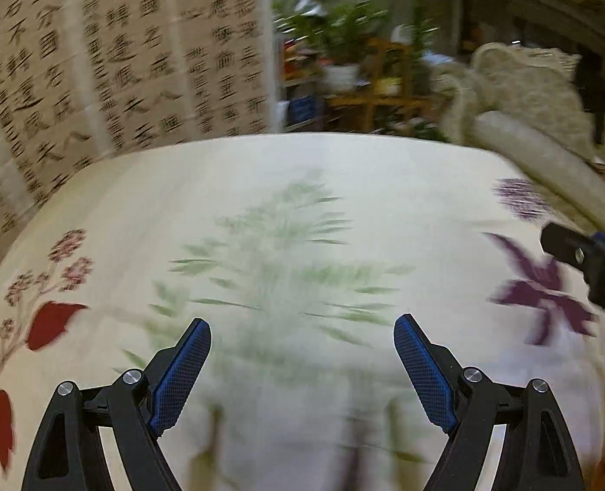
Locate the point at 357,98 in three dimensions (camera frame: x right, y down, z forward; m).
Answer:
(0.236, -0.634, 1.006)

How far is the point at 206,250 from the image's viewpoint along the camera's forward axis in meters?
0.20

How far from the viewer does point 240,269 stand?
0.610ft

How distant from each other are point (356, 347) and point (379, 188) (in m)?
0.17

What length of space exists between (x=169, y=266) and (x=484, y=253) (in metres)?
0.26

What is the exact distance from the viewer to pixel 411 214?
0.23 m

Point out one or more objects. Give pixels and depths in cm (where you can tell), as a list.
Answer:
- calligraphy screen (82, 69)
- floral tablecloth (298, 203): 24.0 cm

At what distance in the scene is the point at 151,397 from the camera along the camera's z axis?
6.0cm

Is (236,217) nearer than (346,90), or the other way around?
(236,217)

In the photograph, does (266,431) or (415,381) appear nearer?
(415,381)

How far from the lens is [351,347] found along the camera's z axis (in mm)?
143

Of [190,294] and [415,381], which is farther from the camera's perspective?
[190,294]

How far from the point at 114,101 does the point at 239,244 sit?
2.357 feet

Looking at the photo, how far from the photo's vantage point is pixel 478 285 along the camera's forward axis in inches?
6.57

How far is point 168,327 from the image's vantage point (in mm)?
151

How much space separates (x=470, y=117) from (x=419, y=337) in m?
1.62

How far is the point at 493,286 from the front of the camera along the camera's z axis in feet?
0.54

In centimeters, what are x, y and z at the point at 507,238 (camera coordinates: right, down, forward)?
(19.9, -0.8, 20.2)
